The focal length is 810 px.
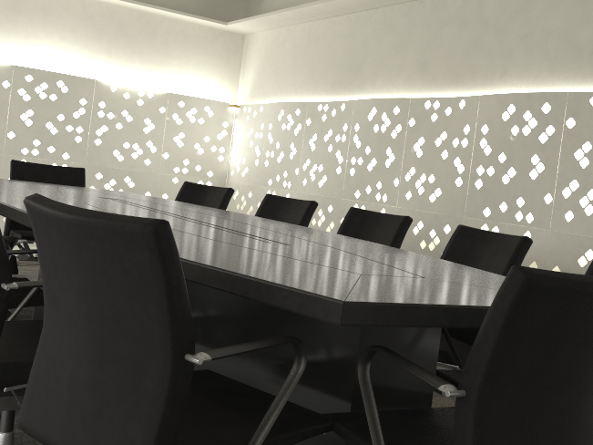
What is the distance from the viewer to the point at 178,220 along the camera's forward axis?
108 inches

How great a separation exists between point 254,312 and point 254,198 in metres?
4.44

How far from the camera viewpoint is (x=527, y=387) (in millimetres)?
1277

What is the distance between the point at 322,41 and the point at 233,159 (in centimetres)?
152

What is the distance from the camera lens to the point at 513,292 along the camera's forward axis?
1.20 metres

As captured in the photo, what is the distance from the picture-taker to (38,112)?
19.7ft

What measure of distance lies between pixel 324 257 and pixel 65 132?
4.53m

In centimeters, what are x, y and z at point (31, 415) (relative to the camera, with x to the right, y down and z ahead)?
(-49, 36, 152)

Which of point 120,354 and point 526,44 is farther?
point 526,44

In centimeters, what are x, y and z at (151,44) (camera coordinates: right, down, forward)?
(-117, -144, 652)

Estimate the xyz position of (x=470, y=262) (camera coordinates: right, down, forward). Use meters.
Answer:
(0.60, 0.14, 2.78)

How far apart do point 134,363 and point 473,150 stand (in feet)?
10.5

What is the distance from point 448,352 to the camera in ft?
8.17

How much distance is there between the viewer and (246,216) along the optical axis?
11.6 feet

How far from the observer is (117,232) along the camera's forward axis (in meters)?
1.27

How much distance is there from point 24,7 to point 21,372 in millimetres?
4847

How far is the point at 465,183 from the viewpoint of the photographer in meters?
4.28

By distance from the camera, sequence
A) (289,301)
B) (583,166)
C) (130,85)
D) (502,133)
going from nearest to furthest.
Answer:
(289,301)
(583,166)
(502,133)
(130,85)

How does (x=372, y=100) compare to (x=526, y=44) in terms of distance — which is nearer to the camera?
(x=526, y=44)

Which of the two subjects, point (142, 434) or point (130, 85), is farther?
point (130, 85)

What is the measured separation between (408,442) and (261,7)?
565cm

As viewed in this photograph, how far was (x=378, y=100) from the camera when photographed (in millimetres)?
4983

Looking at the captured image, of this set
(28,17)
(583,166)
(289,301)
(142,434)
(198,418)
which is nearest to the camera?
(142,434)
